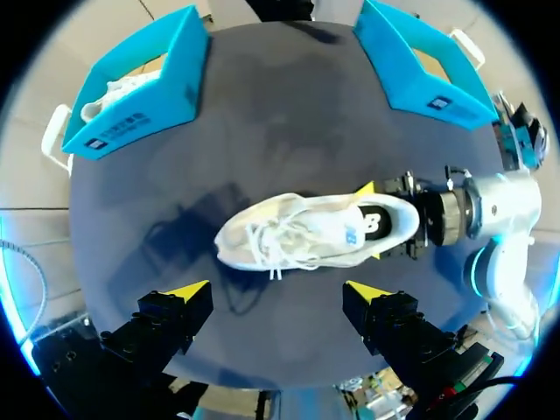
The surface at [318, 367] or the surface at [259, 250], which one's closer?
[A] the surface at [259, 250]
[B] the surface at [318, 367]
Answer: [A] the surface at [259, 250]
Is it the case that the surface at [212, 133] lies farther from the camera than the shoe at [306, 231]?
[A] No
[B] Yes
Answer: [B] Yes
Which of the surface at [176, 159] and the surface at [362, 303] is at the greater distance from the camera?
[A] the surface at [362, 303]
[B] the surface at [176, 159]
Answer: [B] the surface at [176, 159]
I need the actual distance from the surface at [362, 303] to the shoe at [306, 231], not the on-screen one.
[A] 0.13 m
[B] 0.21 m
Answer: [A] 0.13 m
Judging by depth only, is the surface at [381, 293] nearer to the viewer than the surface at [427, 182]?
[A] No
[B] Yes
Answer: [B] Yes
If I drew a straight line from the surface at [381, 293] to the surface at [318, 367], how long would it be?
[A] 0.08 m
[B] 0.18 m
[C] 0.38 m
Answer: [C] 0.38 m
